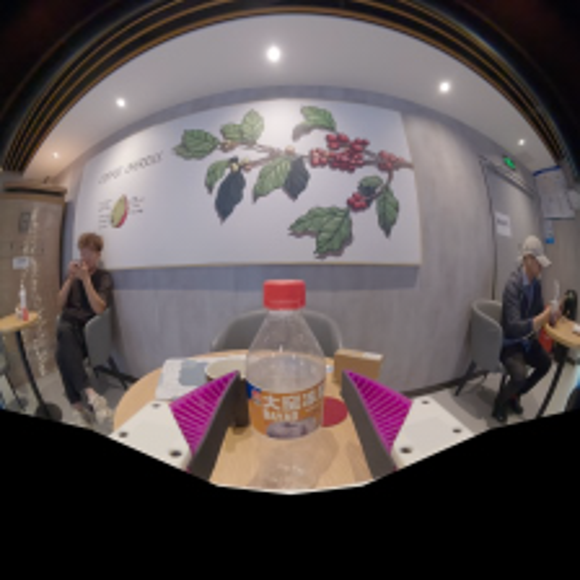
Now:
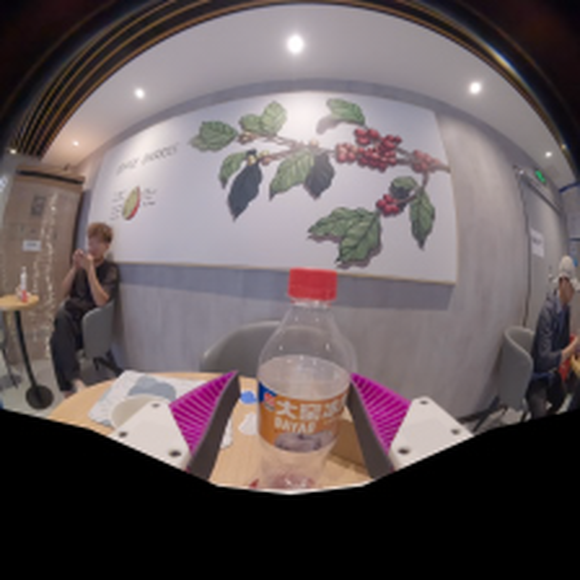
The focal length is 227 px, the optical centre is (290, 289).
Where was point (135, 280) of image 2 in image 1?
[130, 285]
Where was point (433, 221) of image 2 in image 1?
[397, 213]
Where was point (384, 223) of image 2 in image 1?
[354, 218]
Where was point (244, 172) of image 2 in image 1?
[228, 178]
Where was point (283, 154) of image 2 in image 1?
[263, 160]
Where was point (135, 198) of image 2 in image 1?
[123, 206]
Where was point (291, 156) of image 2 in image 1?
[270, 162]
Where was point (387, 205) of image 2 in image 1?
[356, 202]
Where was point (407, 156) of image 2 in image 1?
[374, 157]
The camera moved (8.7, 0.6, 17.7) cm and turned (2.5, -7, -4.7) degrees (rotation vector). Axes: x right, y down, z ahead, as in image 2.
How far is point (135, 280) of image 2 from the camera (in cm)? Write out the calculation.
Match in image 1: (130, 285)
Lens distortion: too large to triangulate
Depth by eye ≈ 137.1 cm
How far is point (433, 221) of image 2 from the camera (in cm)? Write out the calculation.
Match in image 1: (397, 213)
Lens distortion: too large to triangulate
Depth by eye ≈ 100.2 cm
